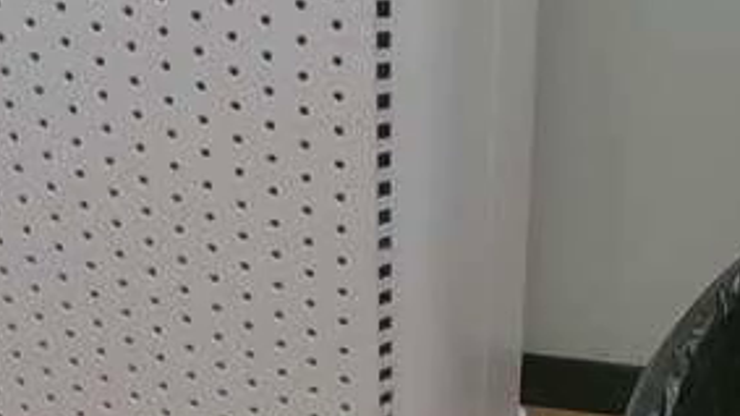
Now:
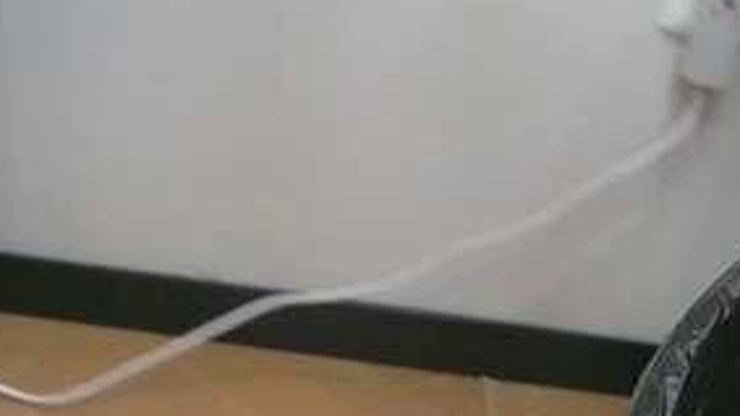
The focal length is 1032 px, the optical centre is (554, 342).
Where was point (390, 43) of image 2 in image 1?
out of view
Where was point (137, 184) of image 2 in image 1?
[664, 296]
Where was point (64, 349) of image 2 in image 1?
out of view
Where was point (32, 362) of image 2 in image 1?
out of view
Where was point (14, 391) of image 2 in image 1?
out of view
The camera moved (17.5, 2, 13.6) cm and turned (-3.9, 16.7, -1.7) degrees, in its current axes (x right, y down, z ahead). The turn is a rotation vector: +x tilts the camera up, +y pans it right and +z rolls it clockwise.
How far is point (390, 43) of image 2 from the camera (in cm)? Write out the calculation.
Match in image 1: out of view, so can't triangulate
Depth by eye ≈ 86.8 cm
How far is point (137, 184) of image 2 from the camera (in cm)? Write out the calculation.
Match in image 1: (664, 296)
Lens distortion: small
With the camera's turn undone = (664, 296) rotated by (3.9, -16.7, 1.7) degrees = (363, 223)
Disparity in x = 363 - 137 = 226 px
Pixels from centre = 363 - 554 = -191 px
Depth = (focal length * move right - pixels from centre * move ahead) / disparity = (1032 * 17.5 - (-191) * 13.6) / 226 = (18060 - (-2597.6)) / 226 = 20657.6 / 226 = 91.4 cm
